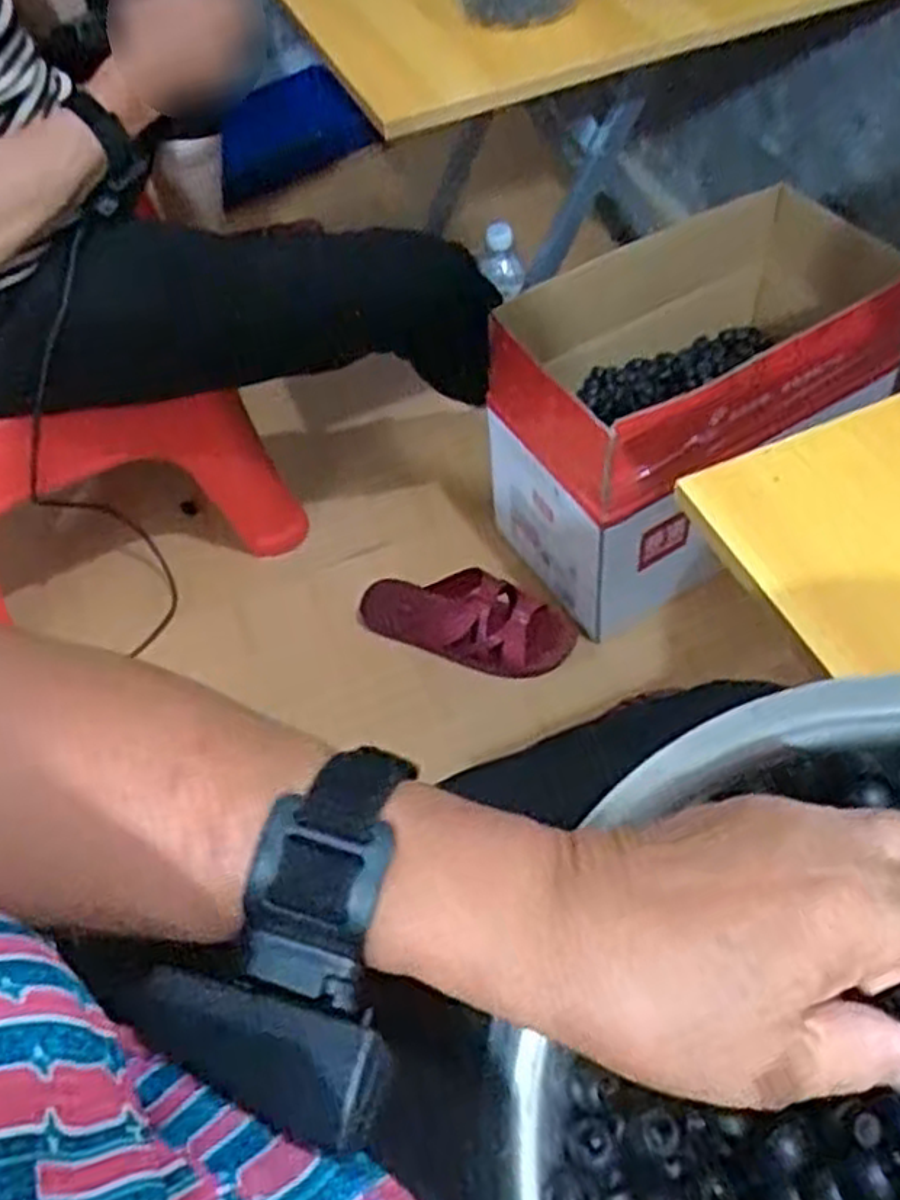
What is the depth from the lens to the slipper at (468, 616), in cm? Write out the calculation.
Edge pixels: (371, 584), (568, 655)
Real size across the view ≈ 22.6 cm
Size in pixels = √((568 − 371)² + (655 − 584)²) = 209 px
Focal length ≈ 960 px
Depth = focal length × real size ÷ size in pixels = 960 × 22.6 ÷ 209 = 103.8 cm
